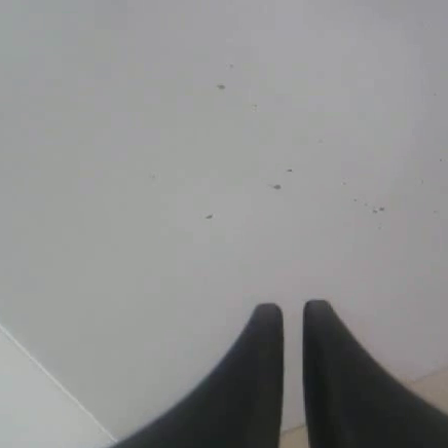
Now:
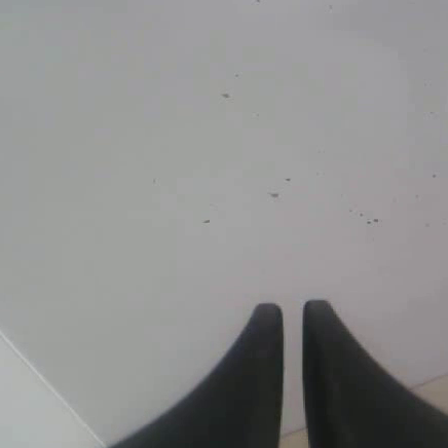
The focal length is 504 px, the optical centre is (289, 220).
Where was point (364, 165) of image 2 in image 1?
[366, 155]
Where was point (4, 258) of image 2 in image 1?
[6, 258]
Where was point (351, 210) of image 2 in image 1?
[354, 200]
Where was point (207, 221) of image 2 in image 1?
[207, 216]
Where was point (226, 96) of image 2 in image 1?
[222, 87]
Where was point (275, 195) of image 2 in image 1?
[277, 186]
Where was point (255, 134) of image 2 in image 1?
[253, 126]
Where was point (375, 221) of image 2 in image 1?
[381, 210]
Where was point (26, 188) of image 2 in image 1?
[24, 187]
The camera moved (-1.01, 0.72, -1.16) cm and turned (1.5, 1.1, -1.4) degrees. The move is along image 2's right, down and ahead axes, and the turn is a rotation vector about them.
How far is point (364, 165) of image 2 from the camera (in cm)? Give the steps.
In image 1: (366, 155)
Lens distortion: small
With the camera's turn undone = (366, 155) rotated by (-1.5, -1.1, 1.4) degrees = (357, 170)
Parallax in x = 357 - 364 = -7 px, too small to triangulate
Estimated depth: about 63.6 cm
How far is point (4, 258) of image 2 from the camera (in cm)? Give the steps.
In image 1: (6, 258)
Lens distortion: small
With the camera's turn undone = (6, 258) rotated by (-1.5, -1.1, 1.4) degrees = (-9, 265)
Parallax in x = -9 - 4 = -13 px
Pixels from centre = -9 - 289 = -298 px
Depth = (focal length * move right - pixels from centre * move ahead) / parallax = (504 * (-1.01) - (-298) * (-1.16)) / (-13) = (-509.04 - 345.68) / (-13) = -854.72 / (-13) = 65.7 cm
